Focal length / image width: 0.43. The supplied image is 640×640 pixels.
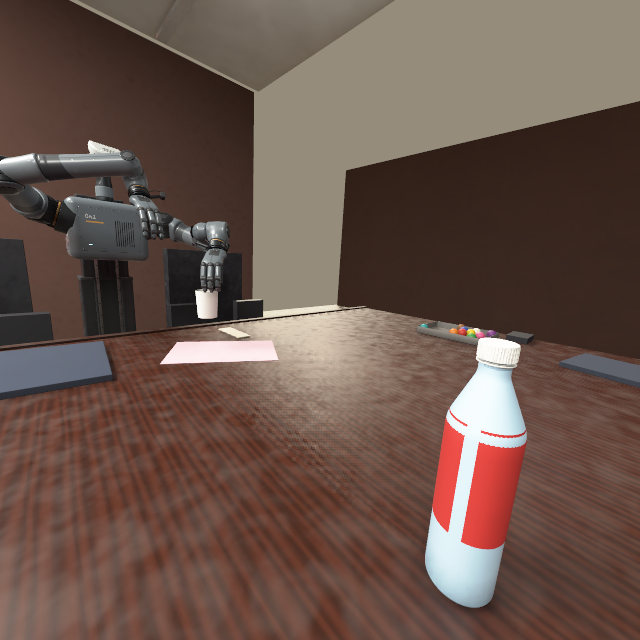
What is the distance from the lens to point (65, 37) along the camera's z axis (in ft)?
8.634

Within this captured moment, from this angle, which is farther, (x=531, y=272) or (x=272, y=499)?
(x=531, y=272)

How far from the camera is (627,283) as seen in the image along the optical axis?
3.775 metres

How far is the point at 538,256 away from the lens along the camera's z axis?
14.466 ft

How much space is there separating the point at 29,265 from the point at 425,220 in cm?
571.2

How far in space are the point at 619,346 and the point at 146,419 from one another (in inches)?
214.23

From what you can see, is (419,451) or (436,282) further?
(436,282)

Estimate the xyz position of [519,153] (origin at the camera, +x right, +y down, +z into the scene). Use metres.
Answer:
(3.036, -2.534, 4.450)

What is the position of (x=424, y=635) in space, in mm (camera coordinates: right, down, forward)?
(97, 293, 272)

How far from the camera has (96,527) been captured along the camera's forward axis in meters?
0.360

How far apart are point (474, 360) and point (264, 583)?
1024mm

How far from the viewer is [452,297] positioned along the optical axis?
5.383 metres

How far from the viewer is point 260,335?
1.286 meters

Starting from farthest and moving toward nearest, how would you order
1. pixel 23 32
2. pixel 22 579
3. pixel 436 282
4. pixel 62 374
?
pixel 436 282 > pixel 23 32 > pixel 62 374 > pixel 22 579

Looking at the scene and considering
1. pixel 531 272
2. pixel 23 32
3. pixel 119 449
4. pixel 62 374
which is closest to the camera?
pixel 119 449

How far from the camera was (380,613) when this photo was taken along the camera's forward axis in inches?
11.30

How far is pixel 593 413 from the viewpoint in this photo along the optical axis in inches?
28.65

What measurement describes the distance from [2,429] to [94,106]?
3.621 metres

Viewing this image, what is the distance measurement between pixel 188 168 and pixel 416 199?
4.118 metres

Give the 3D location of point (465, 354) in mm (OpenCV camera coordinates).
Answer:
(582, 138, 1169)

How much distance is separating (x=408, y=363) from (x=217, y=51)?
428.9cm

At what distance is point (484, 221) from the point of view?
4882mm

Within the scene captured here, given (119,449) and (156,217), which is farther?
(156,217)
